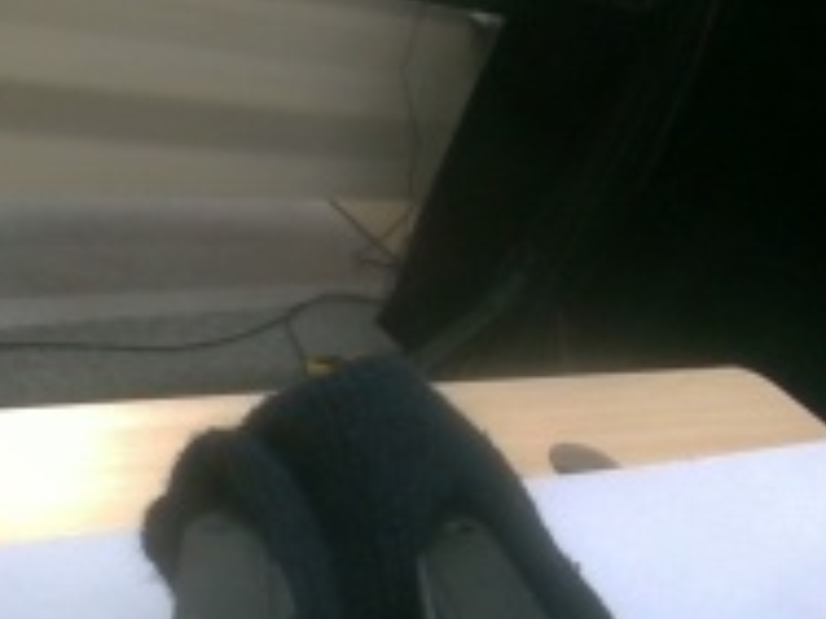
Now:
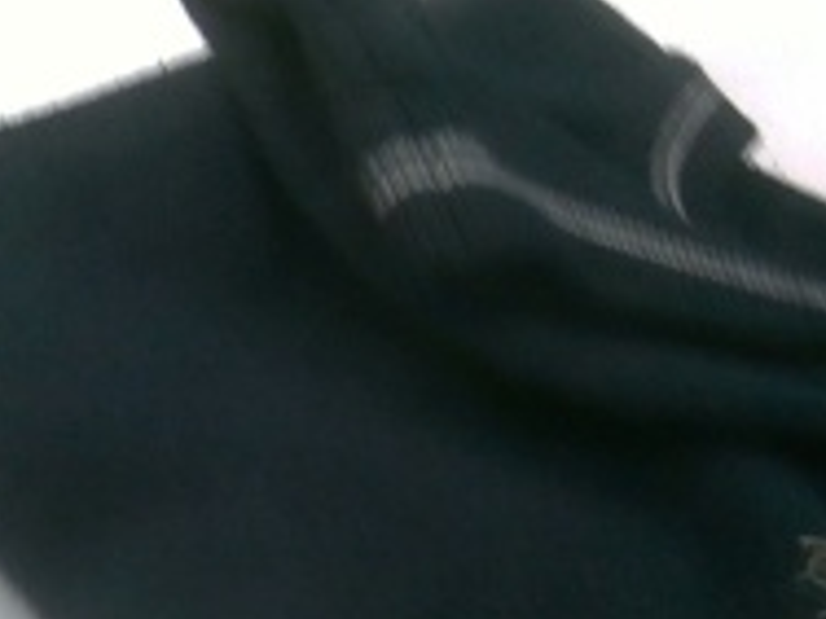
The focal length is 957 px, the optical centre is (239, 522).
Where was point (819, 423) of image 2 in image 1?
out of view
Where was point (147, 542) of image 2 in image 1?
out of view
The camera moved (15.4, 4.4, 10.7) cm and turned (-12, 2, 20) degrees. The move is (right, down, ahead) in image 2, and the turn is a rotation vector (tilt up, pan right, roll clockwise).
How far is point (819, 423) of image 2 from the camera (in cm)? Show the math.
In image 1: out of view, so can't triangulate
Depth ≈ 17.2 cm
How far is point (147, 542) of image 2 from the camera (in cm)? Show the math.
In image 1: out of view, so can't triangulate
Depth ≈ 15.6 cm
